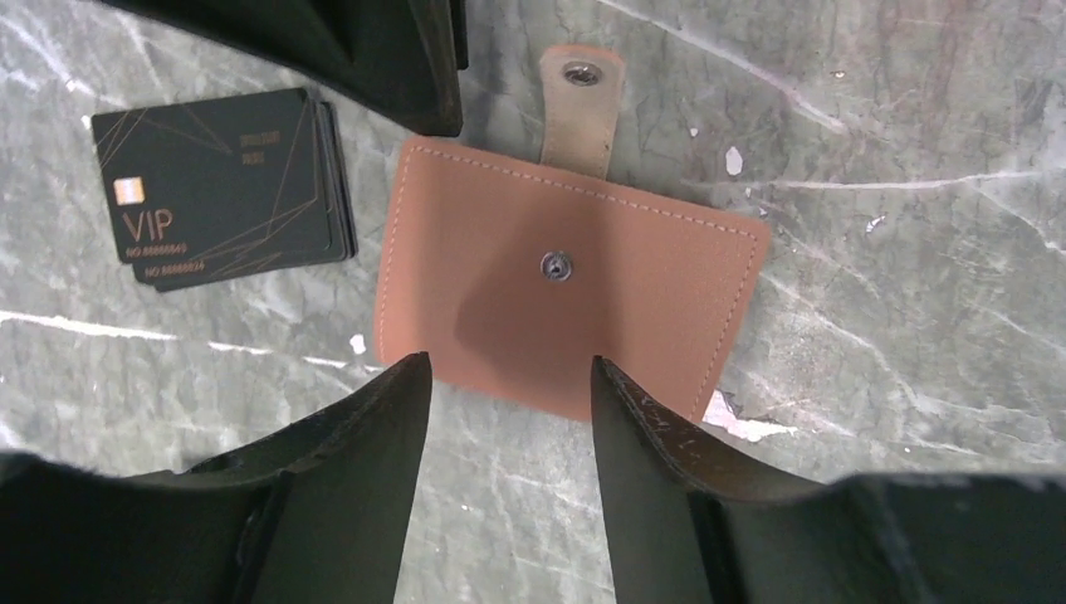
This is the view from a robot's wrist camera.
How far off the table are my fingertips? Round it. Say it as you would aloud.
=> four centimetres
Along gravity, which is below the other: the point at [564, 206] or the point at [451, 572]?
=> the point at [451, 572]
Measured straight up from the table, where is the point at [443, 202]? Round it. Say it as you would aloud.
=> three centimetres
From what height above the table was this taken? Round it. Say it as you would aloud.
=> eighteen centimetres
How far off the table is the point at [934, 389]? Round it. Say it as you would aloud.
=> zero centimetres
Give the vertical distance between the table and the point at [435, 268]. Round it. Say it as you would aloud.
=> three centimetres
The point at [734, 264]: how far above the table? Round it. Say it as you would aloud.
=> two centimetres
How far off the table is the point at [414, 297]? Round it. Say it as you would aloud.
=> three centimetres
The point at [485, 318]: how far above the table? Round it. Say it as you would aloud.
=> three centimetres
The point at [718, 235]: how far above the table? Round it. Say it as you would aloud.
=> two centimetres
